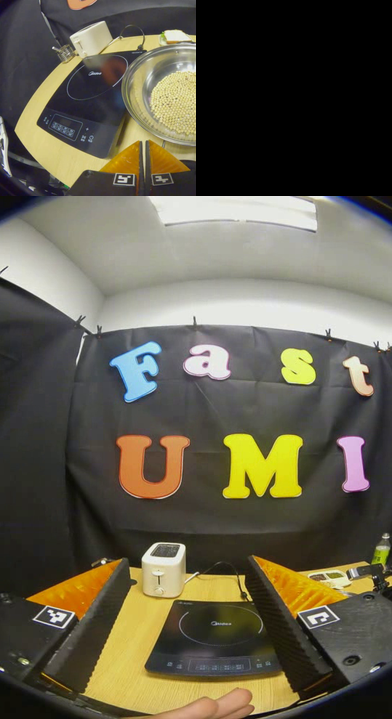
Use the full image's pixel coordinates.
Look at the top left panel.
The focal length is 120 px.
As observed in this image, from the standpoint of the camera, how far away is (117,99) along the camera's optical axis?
24.3 centimetres

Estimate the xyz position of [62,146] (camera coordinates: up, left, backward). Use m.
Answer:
(-0.148, 0.113, -0.295)

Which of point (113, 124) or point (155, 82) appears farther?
point (155, 82)

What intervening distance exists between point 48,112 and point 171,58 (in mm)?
382

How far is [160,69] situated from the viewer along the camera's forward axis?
0.252 metres

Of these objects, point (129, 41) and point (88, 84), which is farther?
point (129, 41)

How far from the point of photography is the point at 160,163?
79 millimetres

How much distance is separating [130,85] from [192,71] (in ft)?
0.546

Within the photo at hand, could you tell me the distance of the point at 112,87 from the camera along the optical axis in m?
0.274

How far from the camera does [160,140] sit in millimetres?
191

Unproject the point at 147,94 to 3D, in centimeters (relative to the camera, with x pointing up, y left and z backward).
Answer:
(0.9, -10.9, -24.2)

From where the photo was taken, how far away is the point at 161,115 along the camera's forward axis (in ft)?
0.657

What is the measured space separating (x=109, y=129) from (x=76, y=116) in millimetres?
92

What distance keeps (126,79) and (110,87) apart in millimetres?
47

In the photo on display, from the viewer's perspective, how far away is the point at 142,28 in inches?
22.46

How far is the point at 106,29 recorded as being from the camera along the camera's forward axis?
22.27 inches

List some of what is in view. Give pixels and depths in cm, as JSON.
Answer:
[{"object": "flat black induction cooktop", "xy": [90, 90], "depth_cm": 30.1}, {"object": "plate", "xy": [162, 41], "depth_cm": 39.2}]

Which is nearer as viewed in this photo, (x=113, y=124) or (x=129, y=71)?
(x=113, y=124)
